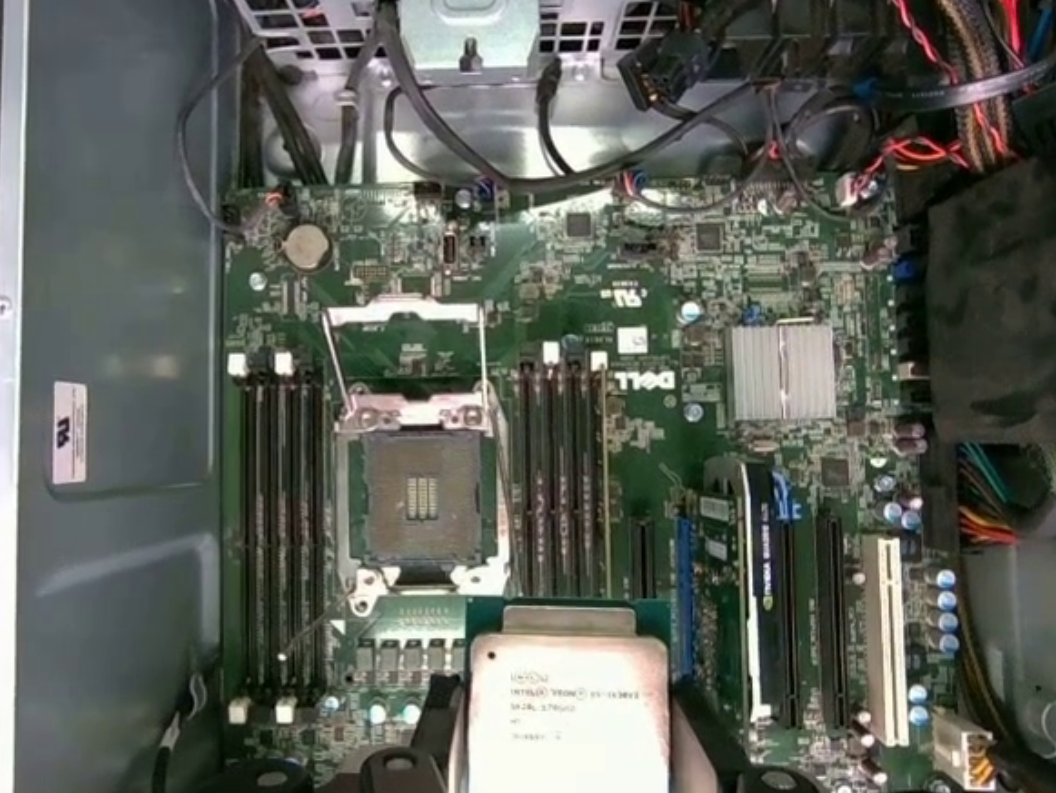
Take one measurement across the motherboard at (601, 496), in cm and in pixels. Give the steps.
True span ≈ 30.4 cm
Edges: (226, 499), (919, 495)
Apparent span = √((919 - 226)² + (499 - 495)²) = 693 px
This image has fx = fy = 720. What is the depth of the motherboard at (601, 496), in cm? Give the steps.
Distance = focal length × true span / apparent span = 720 × 30.4 / 693 = 31.6 cm
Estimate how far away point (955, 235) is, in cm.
27.9
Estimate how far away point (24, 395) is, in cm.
19.3
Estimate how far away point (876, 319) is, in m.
0.319
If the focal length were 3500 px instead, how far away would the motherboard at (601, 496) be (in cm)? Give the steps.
Distance = focal length × true span / apparent span = 3500 × 30.4 / 693 = 153.5 cm
